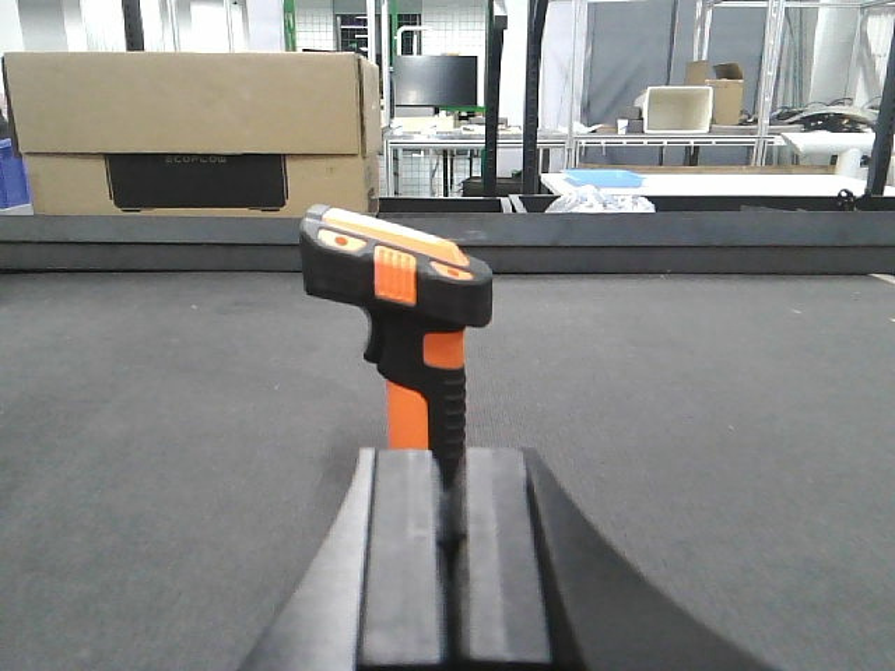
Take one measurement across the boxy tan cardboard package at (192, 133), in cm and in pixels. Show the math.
True size ~ 21.3 cm
Opposite edges: (192, 53), (192, 213)
Size in the image = 213 - 53 = 160 px
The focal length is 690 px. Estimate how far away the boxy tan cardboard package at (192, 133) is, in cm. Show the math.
Distance = focal length * true size / size in the image = 690 * 21.3 / 160 = 91.9 cm
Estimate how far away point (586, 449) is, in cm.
49.6
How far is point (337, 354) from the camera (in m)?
0.675
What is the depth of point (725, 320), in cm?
77.1
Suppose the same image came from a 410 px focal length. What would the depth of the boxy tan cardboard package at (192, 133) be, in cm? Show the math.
Distance = focal length * true size / size in the image = 410 * 21.3 / 160 = 54.6 cm
